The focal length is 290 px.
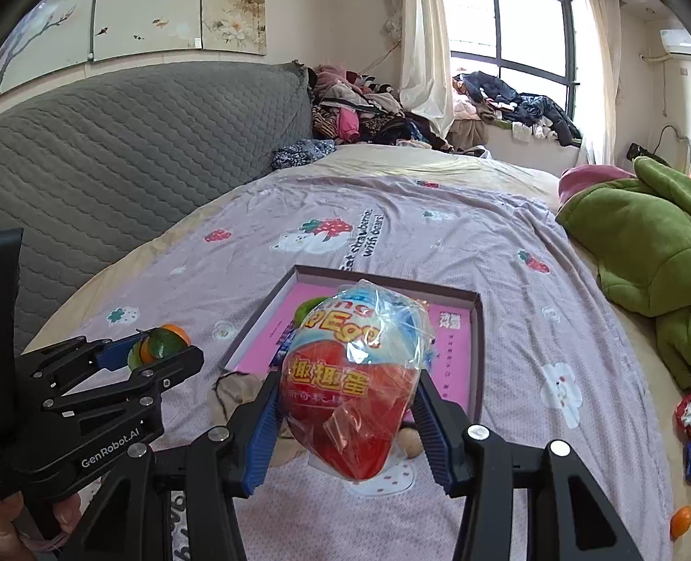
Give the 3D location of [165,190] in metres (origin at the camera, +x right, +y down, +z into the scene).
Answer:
(-0.567, -0.297, 0.759)

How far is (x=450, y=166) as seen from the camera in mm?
1148

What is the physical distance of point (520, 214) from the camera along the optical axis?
2.183 feet

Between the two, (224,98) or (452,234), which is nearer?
(452,234)

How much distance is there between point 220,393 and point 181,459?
197 millimetres

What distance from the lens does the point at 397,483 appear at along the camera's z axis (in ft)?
0.70

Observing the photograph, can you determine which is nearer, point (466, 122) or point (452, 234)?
point (452, 234)

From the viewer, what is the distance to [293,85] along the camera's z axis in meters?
1.39

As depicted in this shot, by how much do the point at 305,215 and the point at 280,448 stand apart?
21.88 inches

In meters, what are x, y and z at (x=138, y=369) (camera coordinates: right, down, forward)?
(-0.112, 0.046, 0.122)

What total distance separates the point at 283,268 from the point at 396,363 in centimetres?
44.7

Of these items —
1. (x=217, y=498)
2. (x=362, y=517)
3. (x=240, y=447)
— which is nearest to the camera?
(x=217, y=498)

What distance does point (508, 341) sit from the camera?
0.35m

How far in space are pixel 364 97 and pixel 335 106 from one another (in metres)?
0.25

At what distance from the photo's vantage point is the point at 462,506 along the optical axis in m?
0.19

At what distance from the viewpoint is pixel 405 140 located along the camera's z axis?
5.699 feet

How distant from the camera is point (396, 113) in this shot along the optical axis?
175.6cm

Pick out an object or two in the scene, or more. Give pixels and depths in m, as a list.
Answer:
- tray (477, 350): 0.330 m
